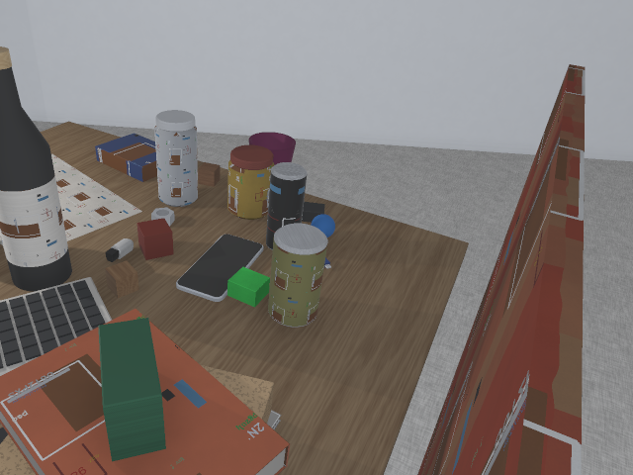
(1) Find the distance between the can near (297, 274) and the camera.
A. 42.2 centimeters B. 61.9 centimeters C. 28.8 centimeters
Solution: B. 61.9 centimeters
(2) Determine whether the jar near (176, 157) is located at a distance greater than 100 centimeters from the camera.
A. No B. Yes
Solution: A. No
(3) Who's closer to the camera, the nut near (163, 213) or the book near (74, 424)?
A. the nut B. the book
Solution: B. the book
(4) How far into the scene is the point at (540, 266), counting from the camera?
A. 16.5 centimeters B. 30.3 centimeters C. 55.6 centimeters
Solution: B. 30.3 centimeters
